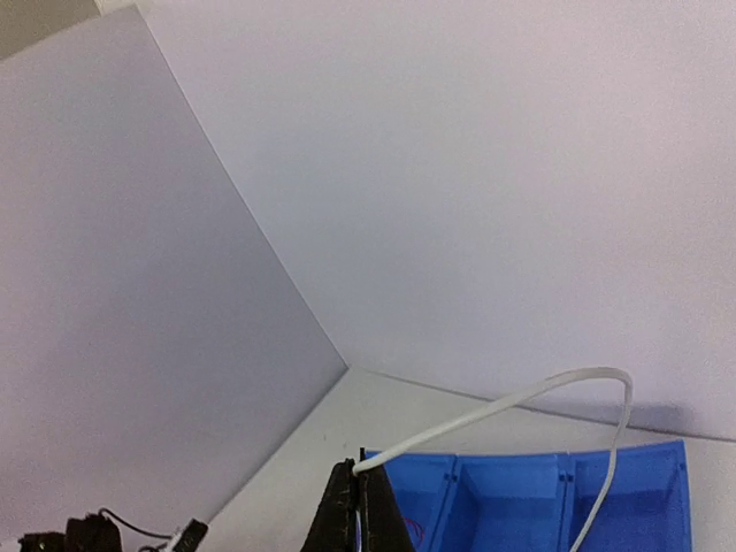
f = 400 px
distance from camera to the spot at pixel column 234, row 70 (cm)? Leave out the unit. 55.1
distance from camera to the spot at pixel column 44, row 353 (cm)? Leave out the unit. 50.6
distance from camera to the spot at pixel column 194, row 516 (cm)? Leave out the unit. 68.0
distance from camera to the spot at pixel column 163, row 518 (cm)? Leave out the unit. 62.7
distance from camera to the spot at pixel column 600, row 355 (cm)? Leave out the unit. 45.9
distance from camera to the spot at pixel column 112, row 380 (cm)? Leave out the unit. 59.2
